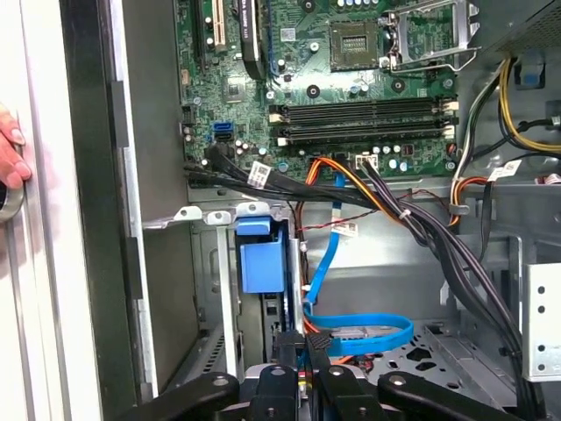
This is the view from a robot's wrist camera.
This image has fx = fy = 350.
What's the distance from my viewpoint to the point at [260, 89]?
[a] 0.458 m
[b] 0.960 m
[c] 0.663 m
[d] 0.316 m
[d]

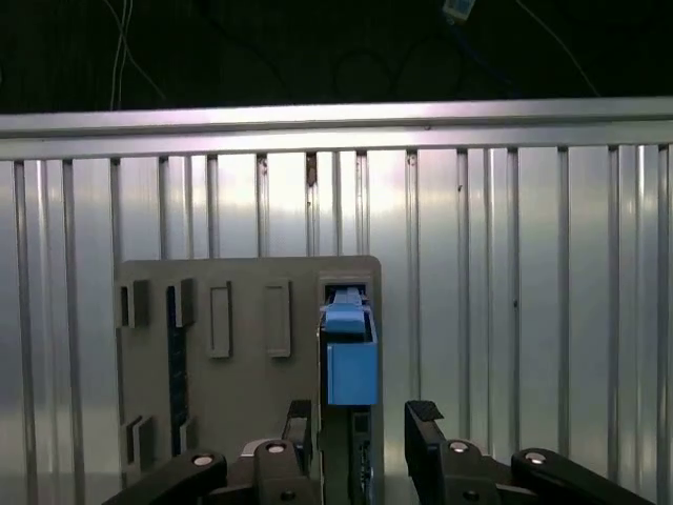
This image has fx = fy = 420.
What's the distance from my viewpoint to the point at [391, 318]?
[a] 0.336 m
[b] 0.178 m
[a]

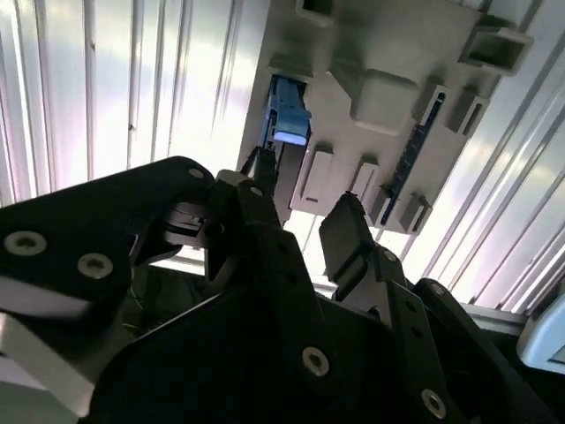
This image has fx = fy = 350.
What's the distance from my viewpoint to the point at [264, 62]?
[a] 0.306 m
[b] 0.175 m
[a]

